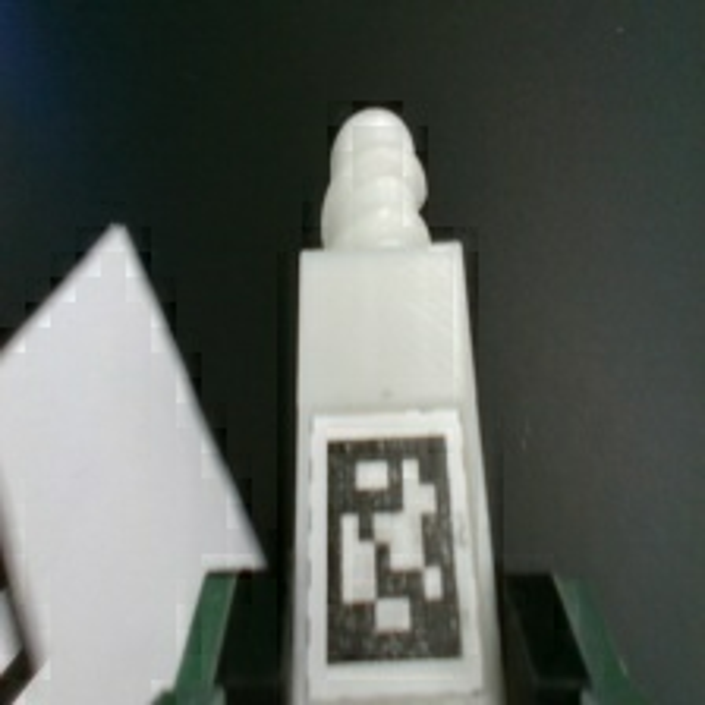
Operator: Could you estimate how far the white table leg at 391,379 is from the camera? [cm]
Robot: Looks like 7.9 centimetres.
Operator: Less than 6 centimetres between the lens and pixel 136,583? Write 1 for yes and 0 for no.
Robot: 0
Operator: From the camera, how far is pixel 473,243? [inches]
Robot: It's about 5.3 inches away.
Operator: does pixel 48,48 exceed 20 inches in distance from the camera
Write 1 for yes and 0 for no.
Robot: 0
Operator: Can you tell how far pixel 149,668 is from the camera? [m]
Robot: 0.114 metres, roughly.
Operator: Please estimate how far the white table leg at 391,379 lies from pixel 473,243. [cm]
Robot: Straight line: 6.4 centimetres.
